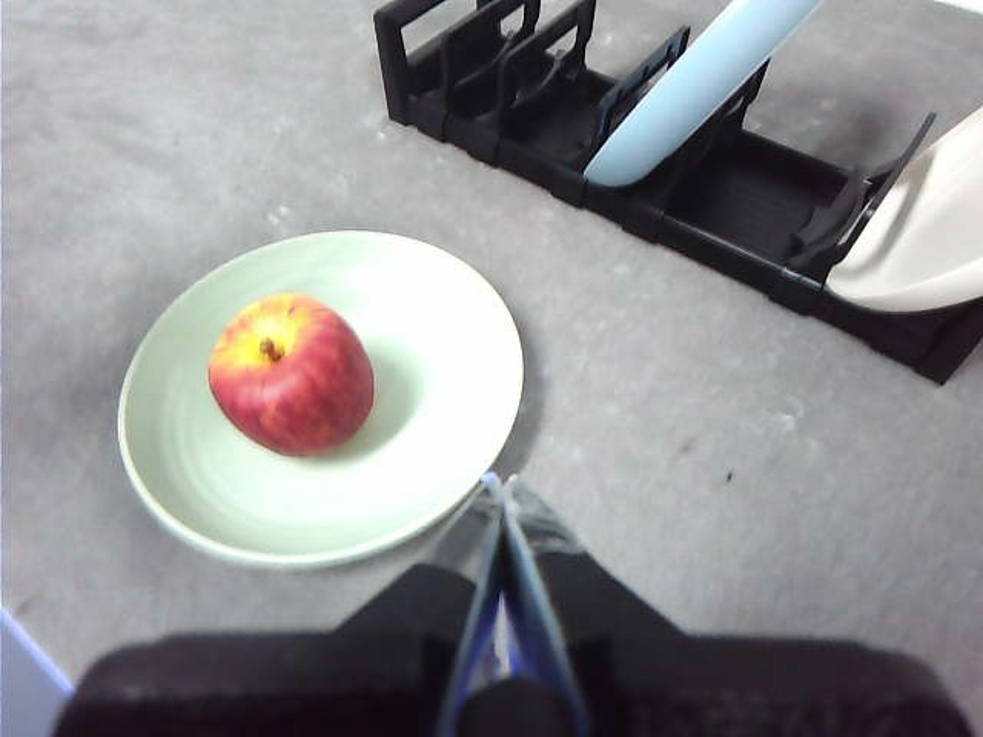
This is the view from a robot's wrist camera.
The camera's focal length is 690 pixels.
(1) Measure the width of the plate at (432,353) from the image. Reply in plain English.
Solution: 19.7 cm
